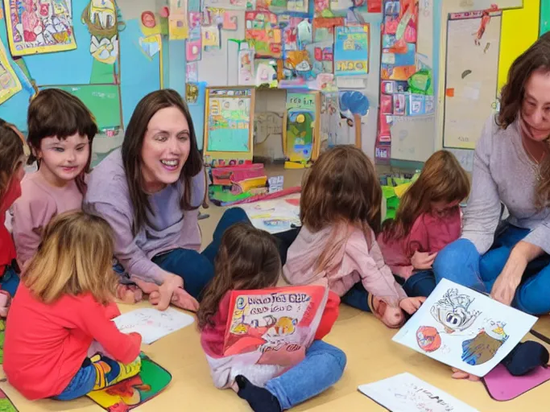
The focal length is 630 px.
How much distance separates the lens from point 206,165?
404cm

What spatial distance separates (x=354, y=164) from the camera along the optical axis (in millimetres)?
2004

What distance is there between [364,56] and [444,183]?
8.40 ft

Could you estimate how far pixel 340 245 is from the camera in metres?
2.05

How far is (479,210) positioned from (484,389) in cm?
69

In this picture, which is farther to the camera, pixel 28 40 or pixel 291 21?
pixel 291 21

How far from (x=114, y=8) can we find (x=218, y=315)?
2.51 m

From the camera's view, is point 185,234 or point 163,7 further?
point 163,7

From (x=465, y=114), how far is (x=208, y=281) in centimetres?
225

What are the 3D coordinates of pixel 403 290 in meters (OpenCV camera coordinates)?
(0.44, 0.30, 2.17)

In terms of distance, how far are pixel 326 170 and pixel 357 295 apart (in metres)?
0.48

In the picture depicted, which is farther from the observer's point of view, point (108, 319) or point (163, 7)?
point (163, 7)

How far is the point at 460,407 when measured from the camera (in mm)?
1556

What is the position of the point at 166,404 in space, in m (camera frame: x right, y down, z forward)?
(-0.28, 0.50, 1.60)

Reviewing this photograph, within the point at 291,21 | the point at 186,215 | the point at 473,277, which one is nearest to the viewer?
the point at 473,277

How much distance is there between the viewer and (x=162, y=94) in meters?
2.14

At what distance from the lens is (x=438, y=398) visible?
5.24 feet

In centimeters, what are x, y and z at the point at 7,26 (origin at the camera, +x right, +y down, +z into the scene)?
(-137, -92, 326)

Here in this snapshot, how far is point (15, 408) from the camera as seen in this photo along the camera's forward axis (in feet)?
5.17

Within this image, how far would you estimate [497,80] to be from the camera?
3.59 metres

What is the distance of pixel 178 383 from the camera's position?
171 centimetres

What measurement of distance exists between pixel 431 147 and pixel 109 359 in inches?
123

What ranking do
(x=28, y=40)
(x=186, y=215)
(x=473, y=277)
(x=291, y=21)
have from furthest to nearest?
(x=291, y=21), (x=28, y=40), (x=186, y=215), (x=473, y=277)
